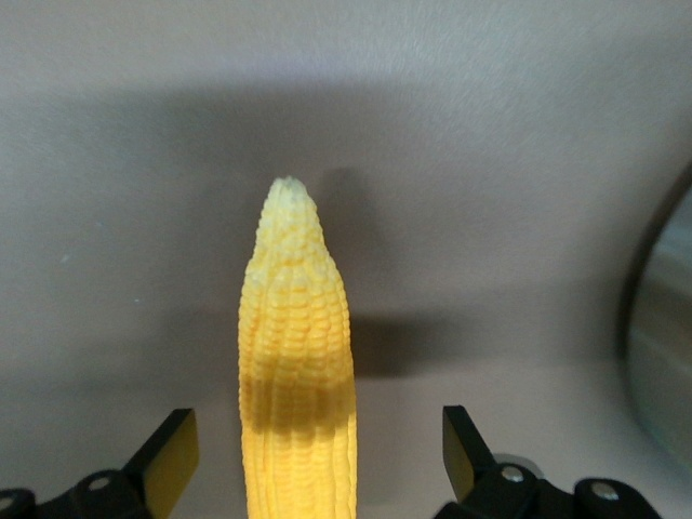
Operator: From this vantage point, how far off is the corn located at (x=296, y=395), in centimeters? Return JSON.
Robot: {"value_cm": 14.6}
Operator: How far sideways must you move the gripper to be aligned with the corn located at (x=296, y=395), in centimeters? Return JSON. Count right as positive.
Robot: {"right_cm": -0.7}
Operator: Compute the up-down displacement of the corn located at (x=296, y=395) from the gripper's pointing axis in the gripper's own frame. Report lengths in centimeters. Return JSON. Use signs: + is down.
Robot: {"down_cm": -1.5}
